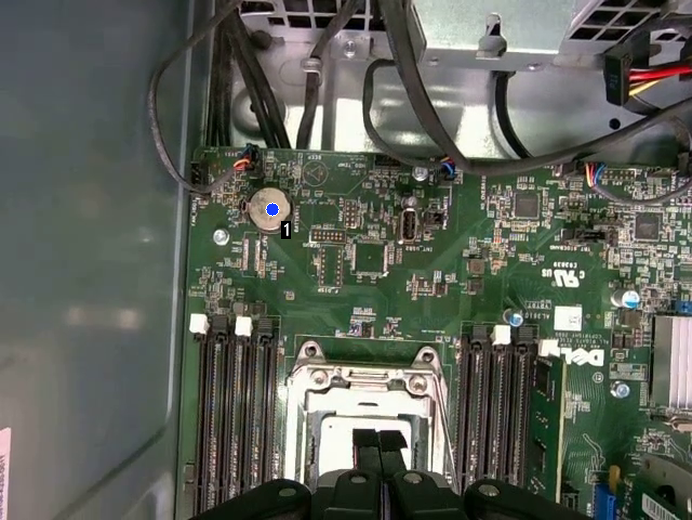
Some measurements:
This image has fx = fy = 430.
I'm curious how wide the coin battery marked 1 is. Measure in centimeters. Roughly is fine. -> Close to 2cm.
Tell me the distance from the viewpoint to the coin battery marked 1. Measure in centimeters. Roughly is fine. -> About 20cm.
